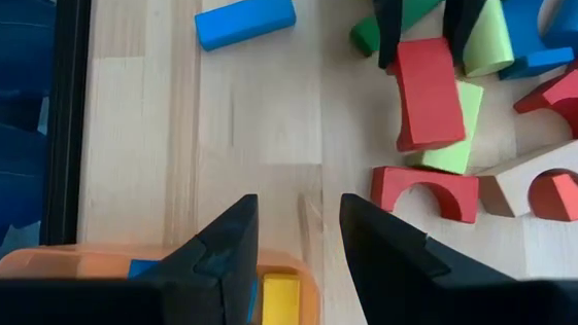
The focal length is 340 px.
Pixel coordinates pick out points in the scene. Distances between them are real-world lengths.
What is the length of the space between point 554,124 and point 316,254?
0.646ft

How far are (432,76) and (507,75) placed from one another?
0.096m

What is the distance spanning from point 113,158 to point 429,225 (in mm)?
241

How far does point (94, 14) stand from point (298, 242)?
9.69 inches

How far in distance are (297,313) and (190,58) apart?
20.5 cm

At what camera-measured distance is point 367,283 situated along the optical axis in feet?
0.309

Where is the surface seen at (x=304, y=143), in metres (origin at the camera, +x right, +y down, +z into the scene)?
(0.011, -0.014, 0.251)

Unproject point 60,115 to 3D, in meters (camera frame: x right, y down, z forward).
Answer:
(-0.180, -0.037, 0.251)

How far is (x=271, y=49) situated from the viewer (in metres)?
0.257

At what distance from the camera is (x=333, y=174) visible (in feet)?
0.816

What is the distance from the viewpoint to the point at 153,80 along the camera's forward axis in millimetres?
257

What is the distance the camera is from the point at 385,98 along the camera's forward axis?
0.829ft

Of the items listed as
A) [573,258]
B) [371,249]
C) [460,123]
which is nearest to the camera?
[371,249]

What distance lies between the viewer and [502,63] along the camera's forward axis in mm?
230

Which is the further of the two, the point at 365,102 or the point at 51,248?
the point at 365,102

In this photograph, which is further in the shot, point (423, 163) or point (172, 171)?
point (172, 171)

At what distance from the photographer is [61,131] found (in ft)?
0.822

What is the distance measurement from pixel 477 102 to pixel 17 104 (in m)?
0.721

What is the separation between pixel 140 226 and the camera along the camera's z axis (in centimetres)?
24.8

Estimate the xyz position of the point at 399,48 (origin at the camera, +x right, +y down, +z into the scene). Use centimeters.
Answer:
(6.3, -6.5, 19.2)

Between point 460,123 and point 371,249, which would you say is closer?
point 371,249

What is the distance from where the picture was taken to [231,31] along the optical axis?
0.798 ft

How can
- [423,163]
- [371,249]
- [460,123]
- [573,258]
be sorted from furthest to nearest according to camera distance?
[573,258], [423,163], [460,123], [371,249]
